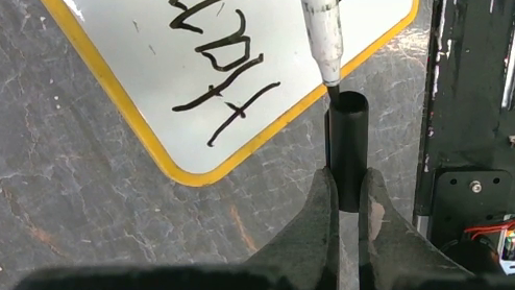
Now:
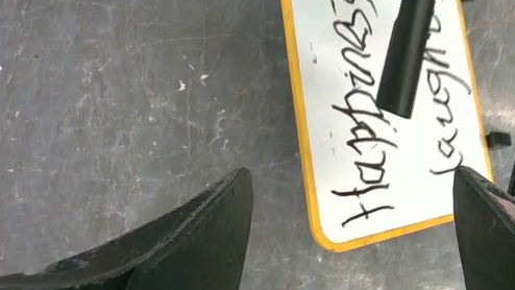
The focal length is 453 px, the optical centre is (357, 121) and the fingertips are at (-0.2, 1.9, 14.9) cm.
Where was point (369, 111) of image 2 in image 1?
out of view
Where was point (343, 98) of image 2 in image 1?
out of view
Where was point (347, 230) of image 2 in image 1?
[219, 147]
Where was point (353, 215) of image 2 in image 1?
[222, 123]
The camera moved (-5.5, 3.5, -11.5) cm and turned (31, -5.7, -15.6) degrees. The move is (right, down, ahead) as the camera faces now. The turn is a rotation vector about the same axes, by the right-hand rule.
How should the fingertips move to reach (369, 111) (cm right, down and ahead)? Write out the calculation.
Match in image 1: out of view, so can't triangulate
Estimated depth ≈ 33.9 cm
Right of the camera = (x − centre x) × depth / focal length = (369 − 357) × 33.9 / 453 = 0.9 cm
Down from the camera = (y − centre y) × depth / focal length = (111 − 121) × 33.9 / 453 = -0.7 cm
Offset = (right, down, depth) − fingertips = (0.9, -0.7, 33.9) − (-0.2, 1.9, 14.9) = (1.1, -2.6, 19.0) cm
Between the fingers? no
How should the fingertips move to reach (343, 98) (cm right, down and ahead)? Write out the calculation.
Match in image 1: out of view, so can't triangulate
Estimated depth ≈ 32.4 cm
Right of the camera = (x − centre x) × depth / focal length = (343 − 357) × 32.4 / 453 = -1.0 cm
Down from the camera = (y − centre y) × depth / focal length = (98 − 121) × 32.4 / 453 = -1.6 cm
Offset = (right, down, depth) − fingertips = (-1.0, -1.6, 32.4) − (-0.2, 1.9, 14.9) = (-0.8, -3.5, 17.5) cm
Between the fingers? no
